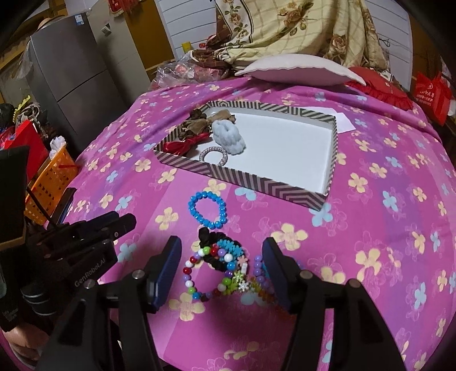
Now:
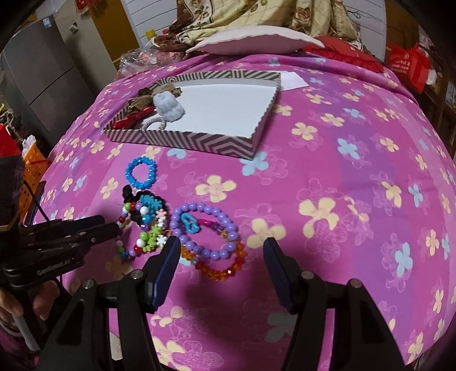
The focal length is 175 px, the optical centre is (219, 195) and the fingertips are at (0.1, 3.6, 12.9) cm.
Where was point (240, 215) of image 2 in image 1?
[311, 263]
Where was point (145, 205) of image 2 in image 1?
[228, 252]
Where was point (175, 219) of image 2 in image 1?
[258, 266]
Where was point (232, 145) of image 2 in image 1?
[308, 198]
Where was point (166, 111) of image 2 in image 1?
[230, 144]
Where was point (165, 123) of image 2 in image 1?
[226, 155]
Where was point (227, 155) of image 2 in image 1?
[298, 203]
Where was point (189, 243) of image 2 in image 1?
[265, 283]
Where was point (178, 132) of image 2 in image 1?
[255, 176]
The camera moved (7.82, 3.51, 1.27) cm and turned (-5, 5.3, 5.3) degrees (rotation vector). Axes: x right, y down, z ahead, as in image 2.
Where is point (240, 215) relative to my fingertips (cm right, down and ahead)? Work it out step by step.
In image 1: (311, 263)
Lens distortion: too large to triangulate
Depth by eye ≈ 17.9 cm
Right of the camera = (x - centre x) · depth / focal length = (240 - 219) · 17.9 / 175 = 2.1 cm
Down from the camera = (y - centre y) · depth / focal length = (215 - 195) · 17.9 / 175 = 2.0 cm
Offset = (right, down, depth) - fingertips = (2.1, 2.0, 17.9) - (0.1, 3.6, 12.9) = (2.0, -1.6, 5.0) cm
Between the fingers? no
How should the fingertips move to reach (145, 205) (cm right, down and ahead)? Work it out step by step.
In image 1: (228, 252)
Lens distortion: too large to triangulate
Depth by eye ≈ 18.2 cm
Right of the camera ≈ -8.3 cm
Down from the camera ≈ 1.1 cm
Offset = (right, down, depth) - fingertips = (-8.3, 1.1, 18.2) - (0.1, 3.6, 12.9) = (-8.4, -2.5, 5.3) cm
Between the fingers? no
